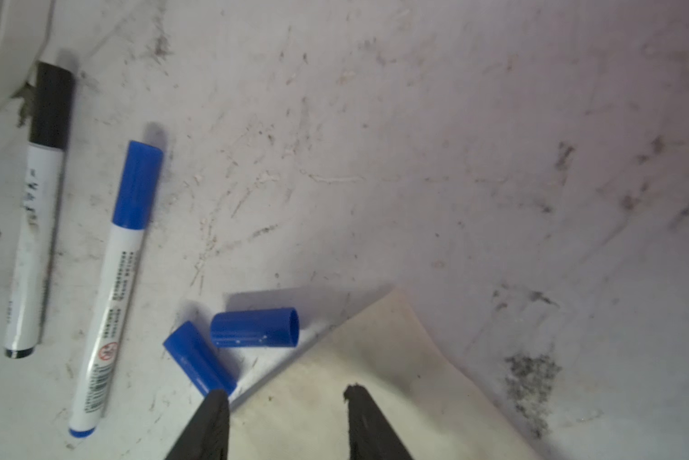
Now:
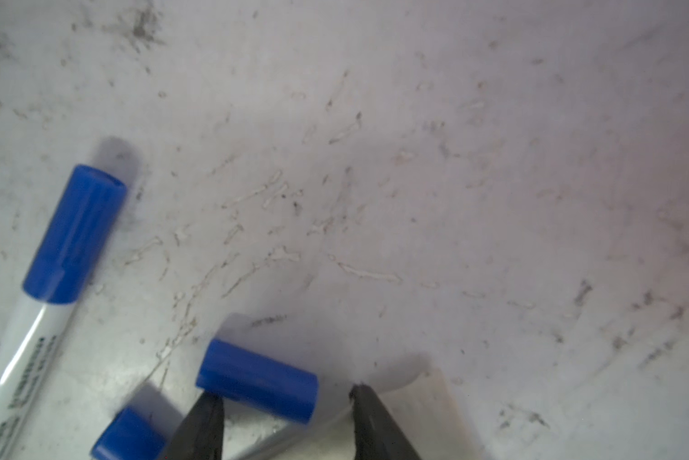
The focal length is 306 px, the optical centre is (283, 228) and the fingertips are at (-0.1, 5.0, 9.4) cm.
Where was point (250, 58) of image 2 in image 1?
[224, 43]
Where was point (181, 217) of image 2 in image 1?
[197, 165]
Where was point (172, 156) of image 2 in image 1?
[186, 125]
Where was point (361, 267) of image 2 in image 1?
[328, 175]
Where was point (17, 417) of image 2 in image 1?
[118, 308]
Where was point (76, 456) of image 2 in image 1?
[156, 345]
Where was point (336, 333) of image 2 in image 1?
[318, 233]
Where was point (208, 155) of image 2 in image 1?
[207, 117]
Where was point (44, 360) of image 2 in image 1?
[128, 269]
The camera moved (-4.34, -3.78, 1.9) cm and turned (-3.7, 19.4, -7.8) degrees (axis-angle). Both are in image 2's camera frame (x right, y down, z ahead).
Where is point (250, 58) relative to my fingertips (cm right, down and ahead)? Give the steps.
Same point in image 1: (224, 43)
Lens distortion: small
Without the rotation = (224, 43) rotated by (3.7, -19.4, 7.8) degrees = (132, -26)
Shift in x = 132 - 250 = -118 px
Pixels from centre = 132 - 283 = -151 px
Depth = (focal length * move right - pixels from centre * move ahead) / shift = (306 * (-4.34) - (-151) * 1.9) / (-118) = (-1328.04 - (-286.9)) / (-118) = -1041.14 / (-118) = 8.8 cm
Right of the camera: about -0.9 cm
Down from the camera: about -4.5 cm
From the fingertips = (right, down, depth) - fingertips = (-0.9, -4.5, 8.8) - (-0.1, 5.0, 9.4) = (-0.8, -9.5, -0.6) cm
Would closing now pinch that exact spot? no
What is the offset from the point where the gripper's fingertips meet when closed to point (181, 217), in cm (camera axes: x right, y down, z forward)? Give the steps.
Same point in image 1: (197, 165)
Lens distortion: small
Without the rotation = (197, 165) rotated by (3.7, -19.4, 7.8) degrees = (79, 110)
Shift in y = 110 - 217 = -107 px
Pixels from centre = 110 - 228 = -118 px
Depth = (focal length * move down - pixels from centre * move ahead) / shift = (306 * (-3.78) - (-118) * 1.9) / (-107) = (-1156.68 - (-224.2)) / (-107) = -932.48 / (-107) = 8.7 cm
Right of the camera = (x - centre x) * depth / focal length = (181 - 283) * 8.7 / 306 = -2.9 cm
Down from the camera = (y - centre y) * depth / focal length = (217 - 228) * 8.7 / 306 = -0.3 cm
From the fingertips = (right, down, depth) - fingertips = (-2.9, -0.3, 8.7) - (-0.1, 5.0, 9.4) = (-2.8, -5.3, -0.7) cm
Would closing now pinch that exact spot? no
